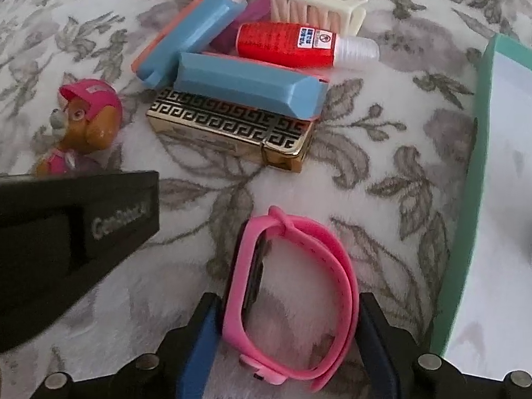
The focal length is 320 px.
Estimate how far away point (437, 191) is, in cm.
13.9
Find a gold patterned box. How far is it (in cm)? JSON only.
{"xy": [251, 133], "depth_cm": 13.5}
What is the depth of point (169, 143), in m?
0.154
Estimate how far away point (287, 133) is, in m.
0.134
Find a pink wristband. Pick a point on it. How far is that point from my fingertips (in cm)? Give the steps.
Where the fingertips would meet: pixel (287, 304), depth: about 12.9 cm
Pink wristband: pixel (309, 235), depth: about 12.3 cm
Forward = object depth - fingertip depth = 12.3 - 12.9 = -0.6 cm
Right of the fingertips: about 0.8 cm
Down from the fingertips: about -2.9 cm
Total distance = sqrt(forward^2 + right^2 + down^2) = sqrt((-0.6)^2 + 0.8^2 + (-2.9)^2) = 3.1 cm
